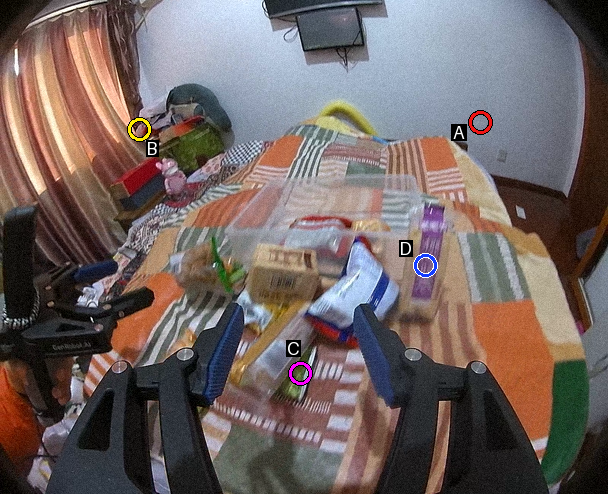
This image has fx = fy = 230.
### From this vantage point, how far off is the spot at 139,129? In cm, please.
approx. 142.9 centimetres

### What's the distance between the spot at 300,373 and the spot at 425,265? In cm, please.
approx. 15.3 centimetres

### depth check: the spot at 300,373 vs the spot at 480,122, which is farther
the spot at 480,122

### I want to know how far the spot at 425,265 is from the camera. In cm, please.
approx. 20.0 centimetres

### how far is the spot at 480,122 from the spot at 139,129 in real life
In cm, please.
approx. 260.1 centimetres

